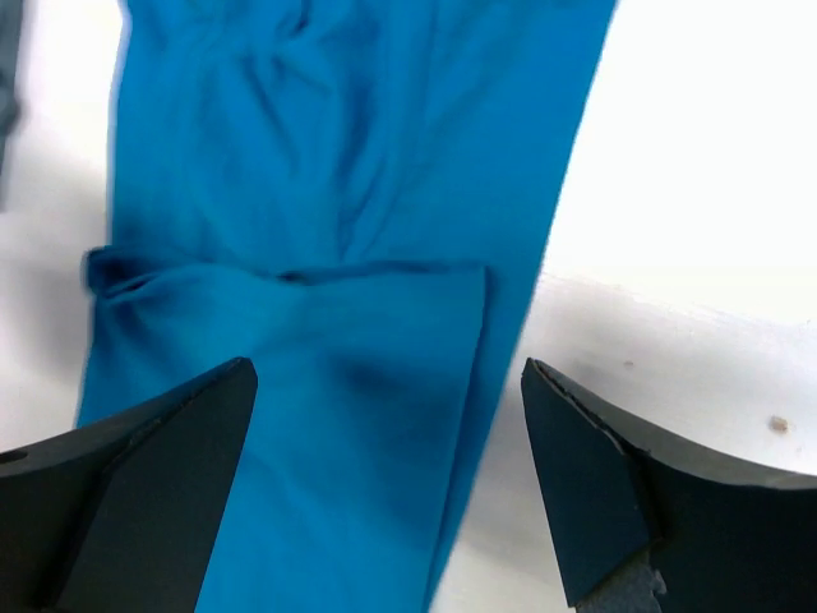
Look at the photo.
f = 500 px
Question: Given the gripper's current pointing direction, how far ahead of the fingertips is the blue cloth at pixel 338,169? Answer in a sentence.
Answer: In the pointing direction, the distance still to close between the jaws and the blue cloth at pixel 338,169 is 0.112 m.

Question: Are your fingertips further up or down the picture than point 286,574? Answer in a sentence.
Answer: In the picture, the fingertips appear further up.

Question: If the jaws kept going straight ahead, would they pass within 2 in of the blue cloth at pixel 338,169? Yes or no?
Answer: Yes.

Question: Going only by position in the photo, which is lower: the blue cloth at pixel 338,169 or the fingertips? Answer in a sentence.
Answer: In the photo, the fingertips appear lower than the blue cloth at pixel 338,169.

